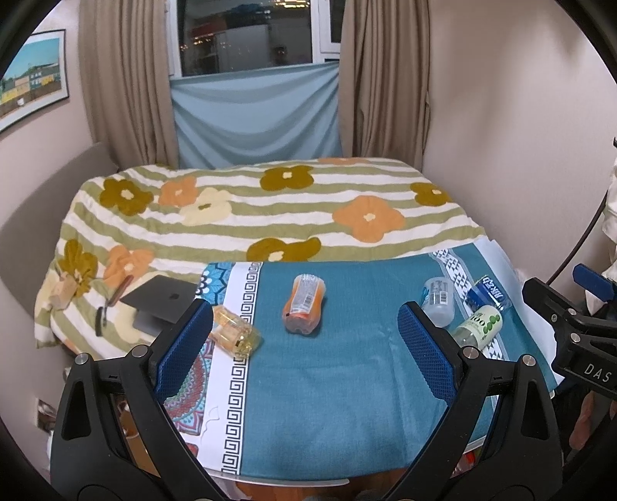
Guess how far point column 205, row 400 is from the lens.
It's roughly 27.2 cm from the lens.
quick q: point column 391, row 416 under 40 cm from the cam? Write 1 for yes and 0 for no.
1
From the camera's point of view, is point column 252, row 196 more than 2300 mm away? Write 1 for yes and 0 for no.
0
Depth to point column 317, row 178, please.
Roughly 112.0 cm from the viewpoint.
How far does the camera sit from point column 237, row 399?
28.0 cm, roughly.
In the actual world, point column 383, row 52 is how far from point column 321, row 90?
Approximately 47.4 cm.
